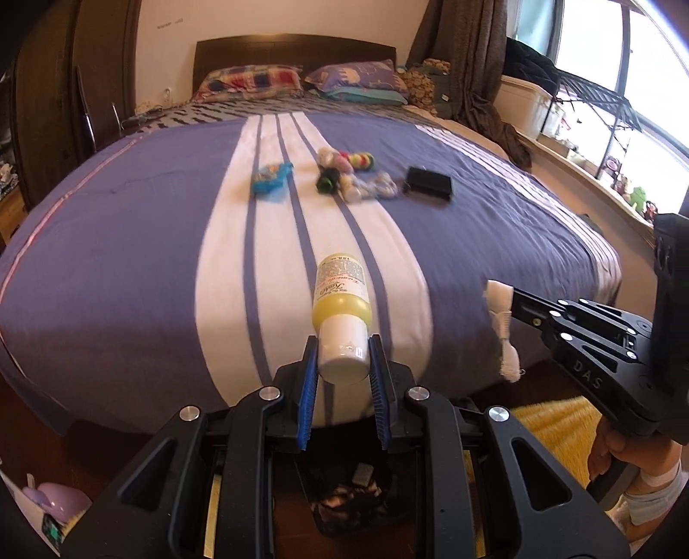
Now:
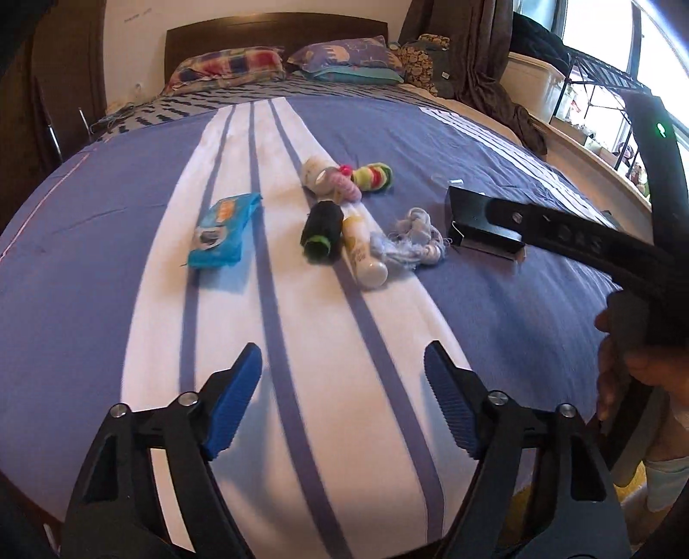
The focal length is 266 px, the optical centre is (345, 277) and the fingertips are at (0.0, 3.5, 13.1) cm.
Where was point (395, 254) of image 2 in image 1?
[366, 187]
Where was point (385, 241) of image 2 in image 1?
[361, 182]
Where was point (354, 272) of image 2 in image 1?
[343, 196]
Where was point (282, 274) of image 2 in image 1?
[304, 197]
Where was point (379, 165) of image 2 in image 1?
[365, 154]
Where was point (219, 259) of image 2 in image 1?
[272, 186]
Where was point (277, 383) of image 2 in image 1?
[300, 235]
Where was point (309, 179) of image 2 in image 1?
[322, 160]
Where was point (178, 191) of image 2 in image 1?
[232, 163]
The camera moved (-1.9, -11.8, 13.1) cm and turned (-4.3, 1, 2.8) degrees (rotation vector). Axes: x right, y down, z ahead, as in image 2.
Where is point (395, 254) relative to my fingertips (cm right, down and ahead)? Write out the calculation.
In image 1: (366, 187)
Lens distortion: too large to triangulate
Estimated depth: about 16.8 cm
Right of the camera = (x - centre x) * depth / focal length = (395 - 345) * 16.8 / 266 = 3.2 cm
Down from the camera = (y - centre y) * depth / focal length = (254 - 277) * 16.8 / 266 = -1.5 cm
Offset = (right, down, depth) - fingertips = (3.2, -1.5, 16.8) - (0.0, 3.5, 13.1) = (3.2, -5.0, 3.7) cm
Between the fingers? no
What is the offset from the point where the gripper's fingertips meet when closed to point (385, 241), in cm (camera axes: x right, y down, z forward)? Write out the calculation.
In image 1: (361, 182)
Lens distortion: too large to triangulate
Estimated depth: about 17.2 cm
Right of the camera = (x - centre x) * depth / focal length = (385 - 345) * 17.2 / 266 = 2.6 cm
Down from the camera = (y - centre y) * depth / focal length = (241 - 277) * 17.2 / 266 = -2.3 cm
Offset = (right, down, depth) - fingertips = (2.6, -2.3, 17.2) - (0.0, 3.5, 13.1) = (2.6, -5.8, 4.1) cm
Between the fingers? no
